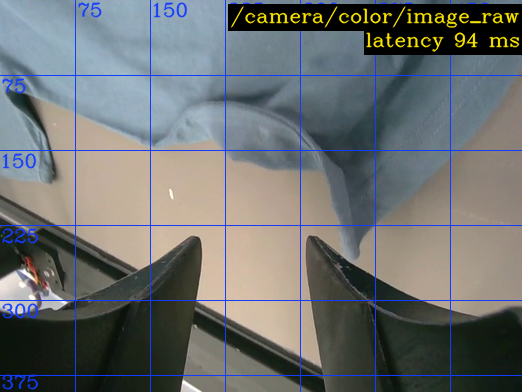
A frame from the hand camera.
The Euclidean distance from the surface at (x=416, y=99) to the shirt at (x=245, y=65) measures 4 inches.
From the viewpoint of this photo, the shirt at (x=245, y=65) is 7 inches away.
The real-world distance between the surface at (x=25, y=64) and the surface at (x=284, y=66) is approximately 10 inches.
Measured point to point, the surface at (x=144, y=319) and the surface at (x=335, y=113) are 5 inches apart.
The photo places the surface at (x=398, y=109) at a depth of 6 inches.
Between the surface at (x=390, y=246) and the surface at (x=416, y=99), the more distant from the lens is the surface at (x=390, y=246).
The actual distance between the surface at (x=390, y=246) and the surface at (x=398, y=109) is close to 3 inches.
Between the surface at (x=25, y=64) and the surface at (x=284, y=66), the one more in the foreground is the surface at (x=284, y=66).
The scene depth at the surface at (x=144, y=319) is 3 inches.
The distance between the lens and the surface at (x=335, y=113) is 6 inches.
